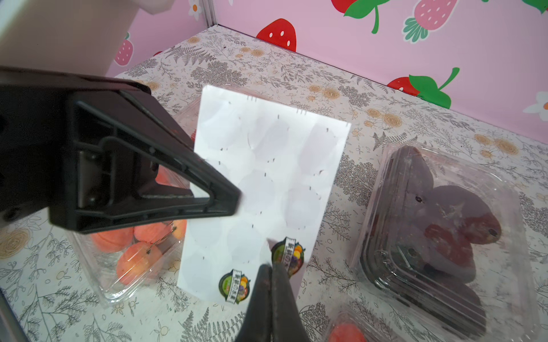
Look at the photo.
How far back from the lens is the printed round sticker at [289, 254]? 4.4 in
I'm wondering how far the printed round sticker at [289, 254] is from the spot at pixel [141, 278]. 7.3 in
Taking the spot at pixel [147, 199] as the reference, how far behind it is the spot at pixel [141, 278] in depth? 3.8 in
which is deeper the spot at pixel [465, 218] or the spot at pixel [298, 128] the spot at pixel [465, 218]
